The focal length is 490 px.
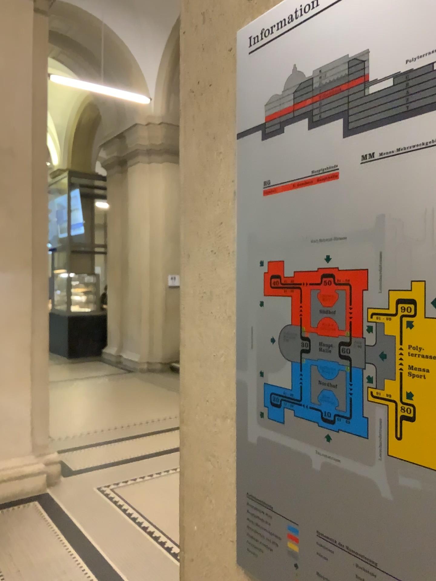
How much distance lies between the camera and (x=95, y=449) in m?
4.68

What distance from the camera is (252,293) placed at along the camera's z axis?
2.61ft

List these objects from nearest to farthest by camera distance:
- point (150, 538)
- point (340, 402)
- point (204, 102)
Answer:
point (340, 402), point (204, 102), point (150, 538)

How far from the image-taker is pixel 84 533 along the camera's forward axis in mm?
3203

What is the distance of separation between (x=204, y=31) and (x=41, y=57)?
3.74 metres

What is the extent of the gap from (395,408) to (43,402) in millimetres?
3968

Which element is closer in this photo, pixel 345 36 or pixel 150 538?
pixel 345 36

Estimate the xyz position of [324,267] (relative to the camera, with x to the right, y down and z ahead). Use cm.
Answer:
(15, -2, 67)

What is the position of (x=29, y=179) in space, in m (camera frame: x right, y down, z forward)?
(-1.49, -0.83, 3.88)

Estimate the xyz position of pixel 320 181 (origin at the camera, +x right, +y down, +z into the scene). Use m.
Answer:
(0.14, -0.14, 0.67)

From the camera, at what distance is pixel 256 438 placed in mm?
785

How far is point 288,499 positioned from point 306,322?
0.88 ft

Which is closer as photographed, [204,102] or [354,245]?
[354,245]

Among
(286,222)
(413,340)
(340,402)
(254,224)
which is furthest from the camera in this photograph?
(254,224)

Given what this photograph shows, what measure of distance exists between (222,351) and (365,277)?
0.35 meters

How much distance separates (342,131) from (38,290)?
3.72 metres

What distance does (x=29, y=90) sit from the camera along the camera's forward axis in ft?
12.9

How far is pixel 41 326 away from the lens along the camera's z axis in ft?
13.1

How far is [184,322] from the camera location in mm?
976

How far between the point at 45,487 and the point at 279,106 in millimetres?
3938

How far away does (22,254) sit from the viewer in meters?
3.85

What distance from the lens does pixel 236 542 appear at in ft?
2.78

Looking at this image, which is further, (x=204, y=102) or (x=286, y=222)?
(x=204, y=102)
